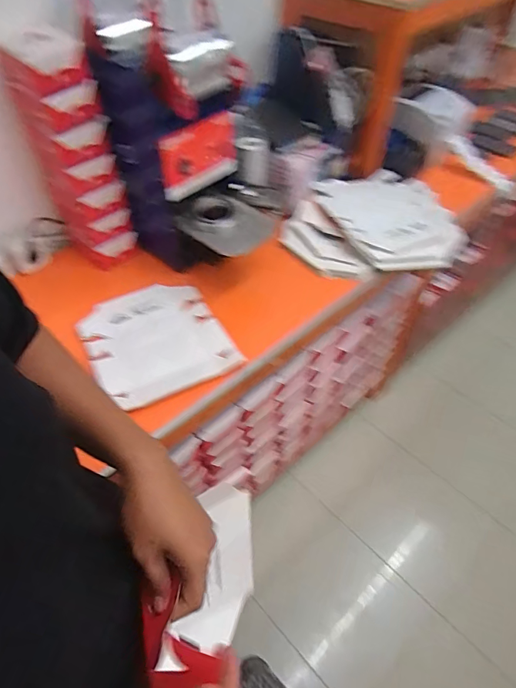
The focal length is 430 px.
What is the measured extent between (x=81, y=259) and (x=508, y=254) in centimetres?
169.0

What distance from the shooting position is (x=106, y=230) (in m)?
1.078

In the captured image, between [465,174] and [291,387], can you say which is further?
[465,174]

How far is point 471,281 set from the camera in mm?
1689

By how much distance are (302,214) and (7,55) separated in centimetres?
77.0

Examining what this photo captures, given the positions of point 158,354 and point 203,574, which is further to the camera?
point 158,354

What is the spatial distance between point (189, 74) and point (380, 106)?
2.823ft

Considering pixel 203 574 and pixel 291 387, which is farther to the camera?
pixel 291 387

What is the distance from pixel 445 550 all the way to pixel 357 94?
1.495 m

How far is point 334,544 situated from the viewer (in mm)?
1431

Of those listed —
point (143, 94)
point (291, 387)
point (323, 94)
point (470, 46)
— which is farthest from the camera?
point (470, 46)

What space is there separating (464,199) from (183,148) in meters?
0.942

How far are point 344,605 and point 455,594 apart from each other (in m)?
0.397

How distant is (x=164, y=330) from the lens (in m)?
0.986

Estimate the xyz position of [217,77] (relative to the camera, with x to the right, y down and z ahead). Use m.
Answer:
(-0.083, -0.503, 0.866)

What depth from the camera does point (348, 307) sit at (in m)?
1.113

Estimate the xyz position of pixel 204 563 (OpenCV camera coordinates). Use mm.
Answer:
(-48, 194, 355)

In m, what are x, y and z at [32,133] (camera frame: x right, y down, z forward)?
(-0.495, -0.452, 0.939)

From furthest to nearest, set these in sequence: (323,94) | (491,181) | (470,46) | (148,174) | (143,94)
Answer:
(470,46) > (491,181) > (323,94) > (148,174) > (143,94)

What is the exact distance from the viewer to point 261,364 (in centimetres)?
94.5

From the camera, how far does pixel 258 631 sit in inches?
47.78

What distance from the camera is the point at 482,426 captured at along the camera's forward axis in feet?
6.059

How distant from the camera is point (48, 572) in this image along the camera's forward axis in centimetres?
35.4
